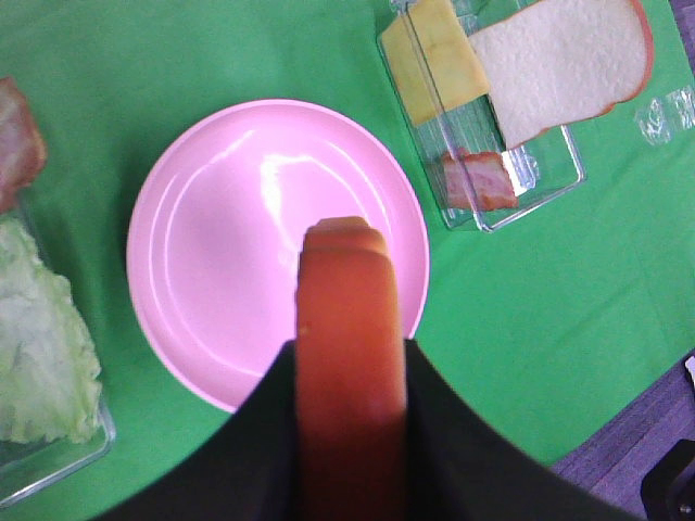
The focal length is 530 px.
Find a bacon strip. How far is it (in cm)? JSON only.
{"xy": [23, 147], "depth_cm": 23.6}
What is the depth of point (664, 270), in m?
0.595
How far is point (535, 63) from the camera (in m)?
0.450
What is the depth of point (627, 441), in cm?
179.7
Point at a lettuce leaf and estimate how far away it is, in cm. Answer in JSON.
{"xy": [49, 364], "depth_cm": 28.0}
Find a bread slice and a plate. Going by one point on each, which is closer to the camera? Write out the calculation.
Bread slice: at (566, 59), depth ≈ 43.4 cm
Plate: at (230, 200), depth ≈ 35.5 cm
Depths: 35.5 < 43.4
Closer to the camera: plate
